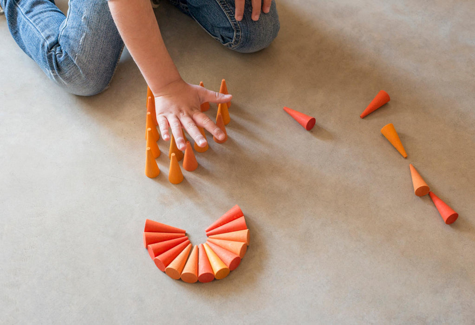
Prompt: what depth is the pale orange cone at (234, 236) at
Response: 80.0 centimeters

Prompt: What's the real length of the fan arrangement of cones at (202, 254), longest dimension?
Response: 12.4 centimeters

Prompt: Checking: how far is the fan arrangement of cones at (202, 254) from my camera right now?
Response: 79.1 centimeters

Prompt: Give me the longest visible dimension of the orange cone at (160, 227).
Response: 5.1 centimeters

Prompt: How long is the pale orange cone at (234, 236) please?
Response: 5.0 centimeters

